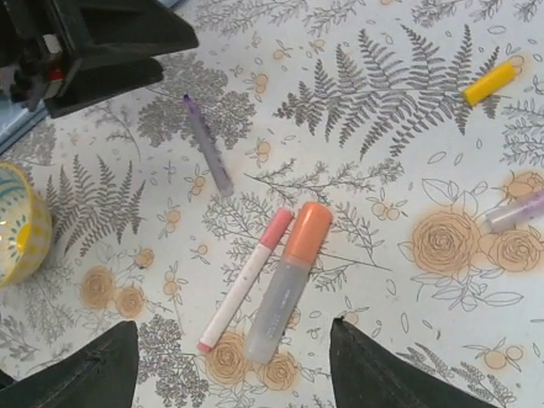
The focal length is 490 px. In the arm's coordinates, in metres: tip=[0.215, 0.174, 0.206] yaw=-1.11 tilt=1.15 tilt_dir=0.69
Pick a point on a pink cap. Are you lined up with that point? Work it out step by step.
Pink cap: at (278, 227)
Going straight down, the gripper lands at: (374, 357)
Offset right in the picture ≈ -0.062 m
Offset up in the picture ≈ 0.094 m
Picture right, in the arm's axes = (cos(yaw), sin(yaw)) = (cos(-1.11), sin(-1.11)) = (0.445, -0.896)
Picture up, in the arm's axes = (-sin(yaw), cos(yaw)) = (0.896, 0.445)
Move = offset right × picture right + offset up × picture up = -0.062 × (0.445, -0.896) + 0.094 × (0.896, 0.445) = (0.057, 0.097) m
Goal = tip + move = (0.215, 0.174) + (0.057, 0.097) = (0.272, 0.271) m
Distance to move = √(0.057² + 0.097²) = 0.113 m
Lined up (within 0.02 m)? 0.113 ≥ 0.02, so no
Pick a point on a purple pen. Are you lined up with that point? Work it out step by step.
Purple pen: at (502, 218)
Going straight down, the gripper lands at: (374, 357)
Offset right in the picture ≈ 0.083 m
Offset up in the picture ≈ 0.079 m
Picture right, in the arm's axes = (cos(yaw), sin(yaw)) = (cos(-1.11), sin(-1.11)) = (0.445, -0.896)
Picture up, in the arm's axes = (-sin(yaw), cos(yaw)) = (0.896, 0.445)
Move = offset right × picture right + offset up × picture up = 0.083 × (0.445, -0.896) + 0.079 × (0.896, 0.445) = (0.108, -0.039) m
Goal = tip + move = (0.215, 0.174) + (0.108, -0.039) = (0.323, 0.135) m
Distance to move = √(0.108² + (-0.039)²) = 0.115 m
Lined up (within 0.02 m)? 0.115 ≥ 0.02, so no
